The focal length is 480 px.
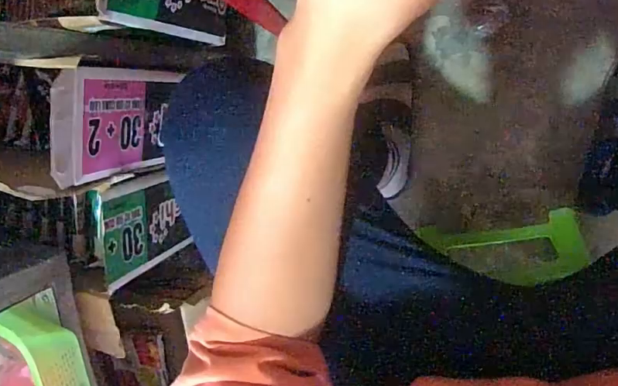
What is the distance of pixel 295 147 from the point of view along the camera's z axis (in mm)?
243

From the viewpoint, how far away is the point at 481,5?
698mm

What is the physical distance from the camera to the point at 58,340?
416 mm

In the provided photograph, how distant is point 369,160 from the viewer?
68.1 centimetres

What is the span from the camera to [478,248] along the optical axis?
0.616 meters

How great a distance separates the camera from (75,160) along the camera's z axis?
41.6 centimetres

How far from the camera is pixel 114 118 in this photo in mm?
469
